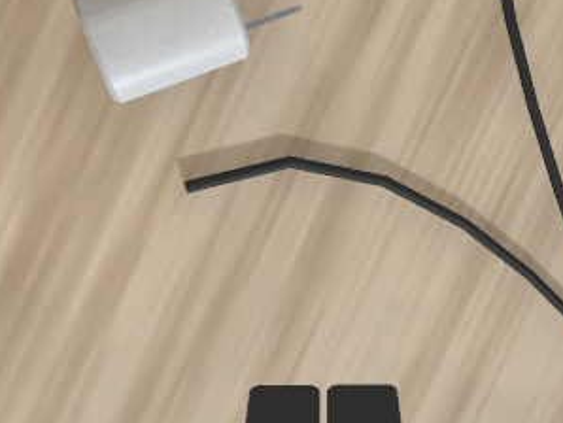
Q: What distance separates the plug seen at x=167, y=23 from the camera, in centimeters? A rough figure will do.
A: Around 16 cm
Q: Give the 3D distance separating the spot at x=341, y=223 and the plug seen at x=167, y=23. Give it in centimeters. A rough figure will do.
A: Around 7 cm
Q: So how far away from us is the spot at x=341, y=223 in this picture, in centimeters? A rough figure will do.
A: Around 20 cm
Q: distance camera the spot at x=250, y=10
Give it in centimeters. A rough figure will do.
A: Around 19 cm
